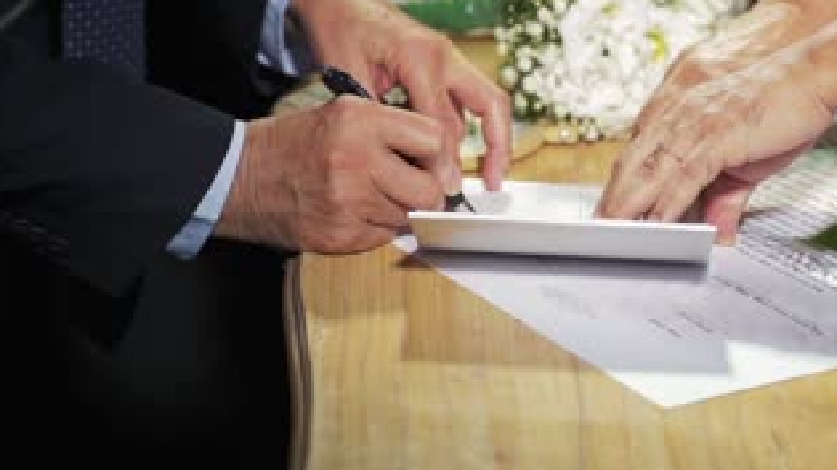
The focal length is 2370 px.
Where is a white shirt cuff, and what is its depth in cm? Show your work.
Pixel: (211, 203)
Endpoints: (182, 258), (245, 126)
Size in the image = sqrt((245 - 182)^2 + (258 - 126)^2) = 146 px
Actual size ≈ 8.3 cm
Depth = focal length * actual size / size in the image = 2370 * 8.3 / 146 = 134.7 cm
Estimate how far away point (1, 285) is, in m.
1.58
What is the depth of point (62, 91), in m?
1.31
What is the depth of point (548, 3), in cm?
144.8
